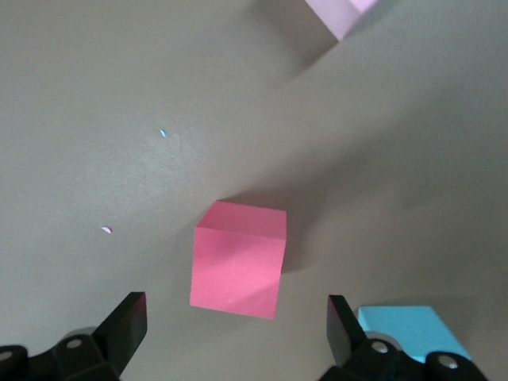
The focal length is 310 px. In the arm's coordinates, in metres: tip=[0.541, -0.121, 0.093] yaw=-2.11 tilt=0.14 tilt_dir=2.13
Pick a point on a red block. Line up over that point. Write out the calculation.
Red block: at (238, 258)
Spot straight below the gripper: (244, 276)
Error right in the image ~ -0.003 m
Error up in the image ~ 0.012 m
Image right, in the arm's axes = (cos(yaw), sin(yaw)) = (cos(-2.11), sin(-2.11)) = (-0.513, -0.858)
Image up, in the arm's axes = (-sin(yaw), cos(yaw)) = (0.858, -0.513)
Move = error right * image right + error up * image up = -0.003 * (-0.513, -0.858) + 0.012 * (0.858, -0.513) = (0.012, -0.004) m
Goal = tip + move = (0.541, -0.121) + (0.012, -0.004) = (0.553, -0.125) m
Distance to move = sqrt(0.012**2 + (-0.004)**2) = 0.013 m
Already lined up (within 0.02 m)? 0.013 < 0.02, so yes
